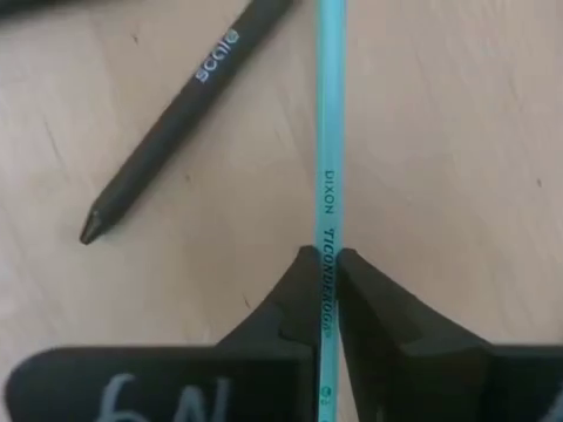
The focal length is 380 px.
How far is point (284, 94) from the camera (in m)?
0.12
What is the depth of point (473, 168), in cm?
12.7
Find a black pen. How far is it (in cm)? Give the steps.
Location: (178, 121)
Opposite edges: (168, 106), (195, 127)
Apparent size = √((195 − 168)² + (127 − 106)²) = 34 px
True size ≈ 1.0 cm
Depth = focal length × true size / apparent size = 380 × 1.0 / 34 = 11.2 cm
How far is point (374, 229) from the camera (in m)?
0.13
